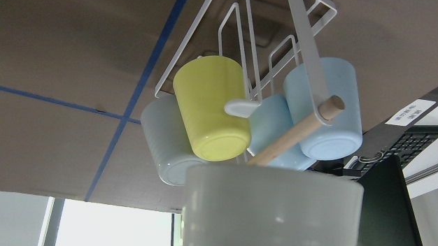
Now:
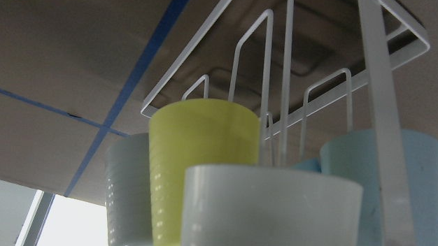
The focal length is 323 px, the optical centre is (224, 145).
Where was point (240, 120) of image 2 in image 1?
[229, 67]
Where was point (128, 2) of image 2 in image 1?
[144, 12]
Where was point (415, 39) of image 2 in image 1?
[328, 9]
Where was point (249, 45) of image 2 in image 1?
[226, 30]
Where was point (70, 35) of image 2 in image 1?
[103, 43]
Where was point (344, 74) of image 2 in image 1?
[290, 39]
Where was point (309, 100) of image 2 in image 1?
[273, 66]
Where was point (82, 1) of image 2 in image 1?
[113, 17]
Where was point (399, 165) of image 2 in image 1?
[317, 66]
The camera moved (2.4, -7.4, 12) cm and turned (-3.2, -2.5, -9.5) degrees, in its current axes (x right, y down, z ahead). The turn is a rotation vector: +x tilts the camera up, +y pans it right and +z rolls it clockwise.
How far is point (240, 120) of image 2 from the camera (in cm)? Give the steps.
Match in image 1: (229, 67)
Lens distortion: small
With the camera's turn undone = (229, 67) rotated by (3.2, 2.5, 9.5) degrees = (258, 51)
Shift in y = 51 - 120 = -69 px
Pixels from centre = 51 - 145 = -94 px
Depth = (focal length × move down - pixels from centre × move ahead) / shift = (323 × (-7.4) - (-94) × 12) / (-69) = (-2390.2 - (-1128)) / (-69) = -1262.2 / (-69) = 18.3 cm
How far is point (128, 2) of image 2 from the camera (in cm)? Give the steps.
Match in image 1: (144, 12)
Lens distortion: small
With the camera's turn undone = (144, 12) rotated by (3.2, 2.5, 9.5) degrees = (182, -19)
Shift in x = 182 - 128 = 54 px
Pixels from centre = 182 - 224 = -42 px
Depth = (focal length × move right - pixels from centre × move ahead) / shift = (323 × 2.4 - (-42) × 12) / 54 = (775.2 - (-504)) / 54 = 1279.2 / 54 = 23.7 cm
